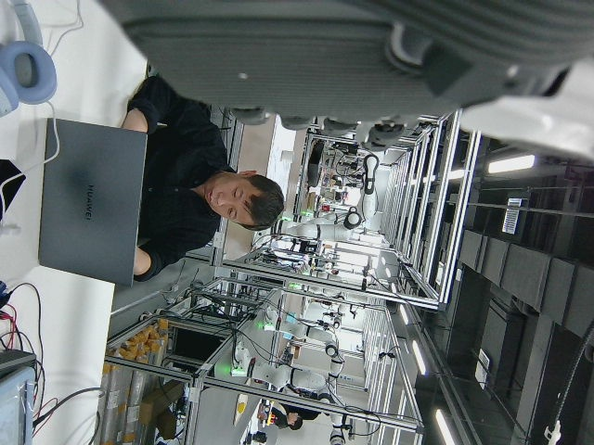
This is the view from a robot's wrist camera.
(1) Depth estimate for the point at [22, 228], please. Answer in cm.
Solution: The point at [22, 228] lies at roughly 86.3cm from the camera.
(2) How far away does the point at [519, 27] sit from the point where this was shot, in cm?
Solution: The depth at the point at [519, 27] is 6.7cm.
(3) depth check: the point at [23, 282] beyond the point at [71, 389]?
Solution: Nope
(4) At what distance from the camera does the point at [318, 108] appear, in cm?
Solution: The point at [318, 108] appears at a camera distance of 10.6cm.
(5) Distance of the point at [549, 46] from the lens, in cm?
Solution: The point at [549, 46] is at a depth of 6.8cm.
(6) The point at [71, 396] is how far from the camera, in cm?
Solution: The depth of the point at [71, 396] is 104.0cm.
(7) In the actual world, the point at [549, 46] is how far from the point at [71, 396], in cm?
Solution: Taking depth into account, the point at [549, 46] and the point at [71, 396] are 122.6cm apart.
